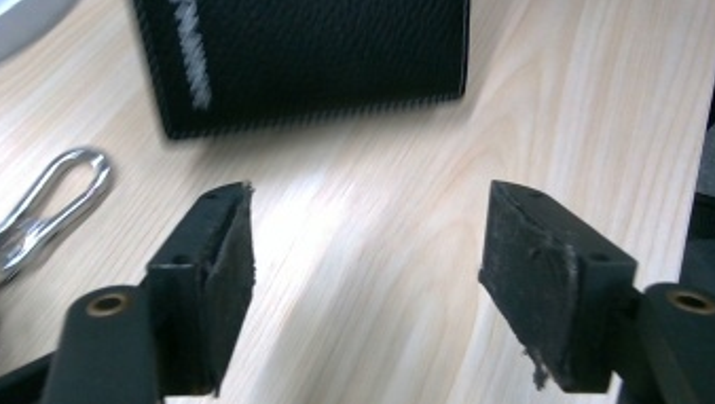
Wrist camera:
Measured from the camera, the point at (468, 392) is 12.6 cm away.
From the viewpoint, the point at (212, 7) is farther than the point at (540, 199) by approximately 3.5 cm.
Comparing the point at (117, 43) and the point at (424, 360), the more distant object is the point at (117, 43).
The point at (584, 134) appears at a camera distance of 16.3 cm.
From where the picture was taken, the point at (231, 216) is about 8.6 cm away.
